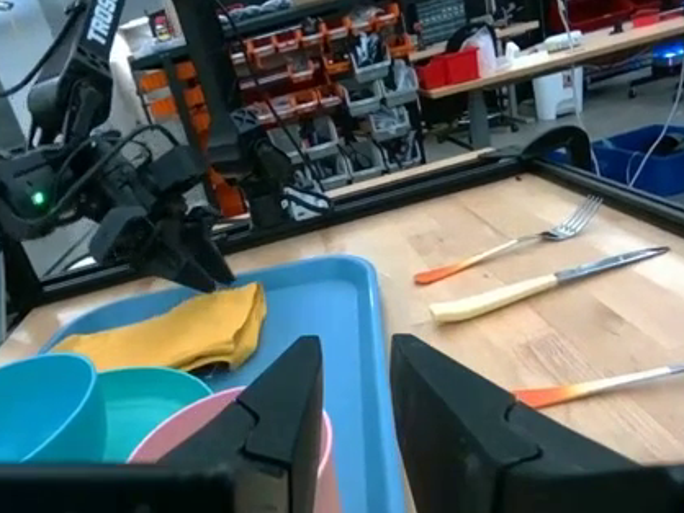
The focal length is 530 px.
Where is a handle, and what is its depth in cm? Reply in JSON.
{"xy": [454, 311], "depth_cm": 42.1}
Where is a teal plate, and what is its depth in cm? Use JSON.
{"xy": [148, 392], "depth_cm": 41.1}
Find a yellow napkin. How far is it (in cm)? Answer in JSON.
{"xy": [203, 334], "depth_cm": 46.2}
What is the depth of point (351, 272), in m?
0.54
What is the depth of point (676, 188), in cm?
237.6
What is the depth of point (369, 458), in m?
0.31
